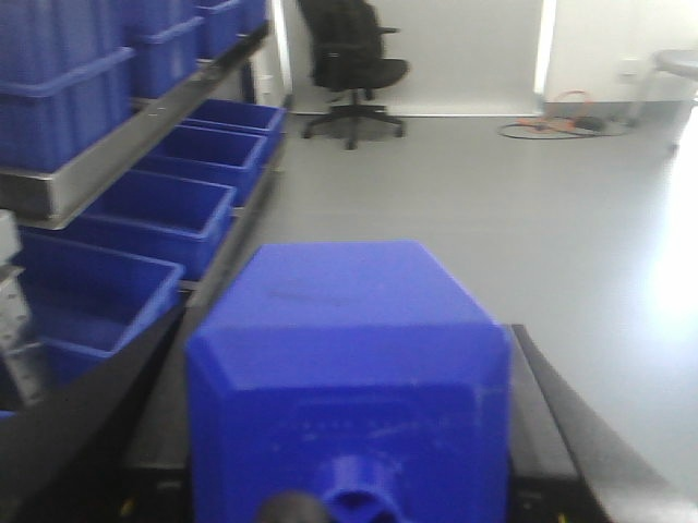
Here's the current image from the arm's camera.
Looking at this photo, what's the depth of the point at (470, 232)? Answer: 219 cm.
Looking at this photo, what's the depth of the point at (215, 134)? Answer: 220 cm.
Looking at this photo, what's the depth of the point at (48, 433)? Answer: 7 cm.
Looking at this photo, what's the depth of the point at (195, 308)? Answer: 12 cm.
Looking at this photo, what's the depth of the point at (570, 148)? Answer: 292 cm.
Looking at this photo, what's the depth of the point at (344, 325)? Answer: 8 cm.
Let me know the depth of the point at (221, 232). Answer: 174 cm.
Can you estimate how far the point at (215, 134) is from the point at (195, 308)? Answer: 218 cm.
